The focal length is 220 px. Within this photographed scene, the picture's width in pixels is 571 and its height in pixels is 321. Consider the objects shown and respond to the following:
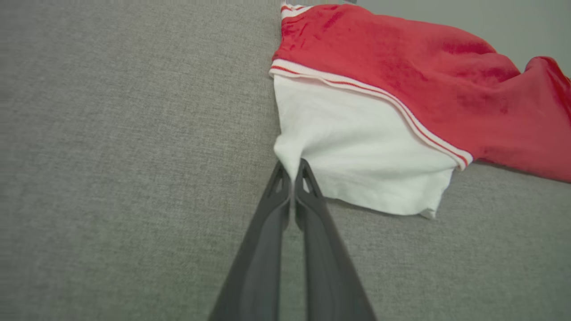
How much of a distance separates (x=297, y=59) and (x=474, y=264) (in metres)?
0.18

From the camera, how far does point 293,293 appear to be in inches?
3.98

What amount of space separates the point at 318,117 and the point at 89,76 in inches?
5.67

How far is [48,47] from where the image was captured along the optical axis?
132 mm

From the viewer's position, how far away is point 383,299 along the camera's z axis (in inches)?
4.29

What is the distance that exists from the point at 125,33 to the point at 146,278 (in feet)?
0.54

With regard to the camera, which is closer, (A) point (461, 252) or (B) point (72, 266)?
(B) point (72, 266)

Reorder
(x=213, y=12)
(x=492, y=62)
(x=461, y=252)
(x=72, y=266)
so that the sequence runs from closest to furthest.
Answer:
(x=72, y=266), (x=461, y=252), (x=213, y=12), (x=492, y=62)

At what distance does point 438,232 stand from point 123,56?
23.2 centimetres

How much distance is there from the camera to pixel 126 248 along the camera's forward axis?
0.09 meters

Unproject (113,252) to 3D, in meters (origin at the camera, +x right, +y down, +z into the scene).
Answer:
(-0.074, 0.043, 0.091)

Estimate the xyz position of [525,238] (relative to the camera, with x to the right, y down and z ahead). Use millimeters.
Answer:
(174, 61, 147)

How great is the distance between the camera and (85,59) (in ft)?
0.44

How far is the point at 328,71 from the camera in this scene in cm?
17.3

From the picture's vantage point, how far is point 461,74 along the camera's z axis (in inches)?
8.62

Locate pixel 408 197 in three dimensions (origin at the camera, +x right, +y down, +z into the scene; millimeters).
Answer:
(80, 28, 139)

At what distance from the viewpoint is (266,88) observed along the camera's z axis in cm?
15.5

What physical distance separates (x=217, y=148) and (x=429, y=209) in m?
0.14

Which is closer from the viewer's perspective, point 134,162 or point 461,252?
point 134,162

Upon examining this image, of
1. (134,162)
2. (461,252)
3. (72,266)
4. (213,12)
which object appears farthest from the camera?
(213,12)

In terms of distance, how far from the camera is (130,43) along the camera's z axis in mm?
149

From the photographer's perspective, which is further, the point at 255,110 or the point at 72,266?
the point at 255,110

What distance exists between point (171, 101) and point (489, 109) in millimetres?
263
